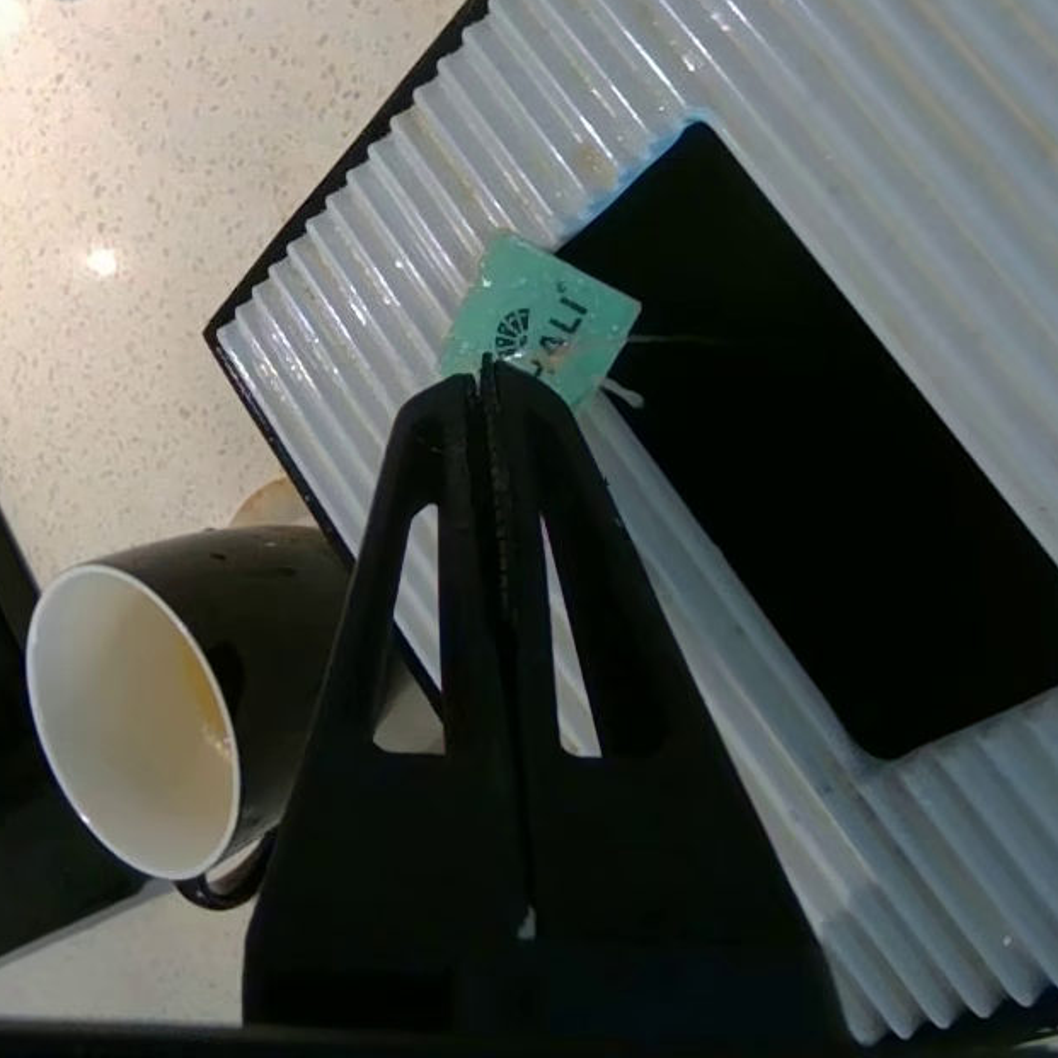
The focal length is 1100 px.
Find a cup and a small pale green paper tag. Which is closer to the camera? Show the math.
Cup: pixel (246, 617), depth ≈ 29.3 cm
Small pale green paper tag: pixel (542, 319), depth ≈ 13.5 cm
Comparison: 13.5 < 29.3
Closer: small pale green paper tag
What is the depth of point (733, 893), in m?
0.071
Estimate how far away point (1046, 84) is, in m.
0.100
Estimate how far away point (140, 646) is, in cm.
34.5
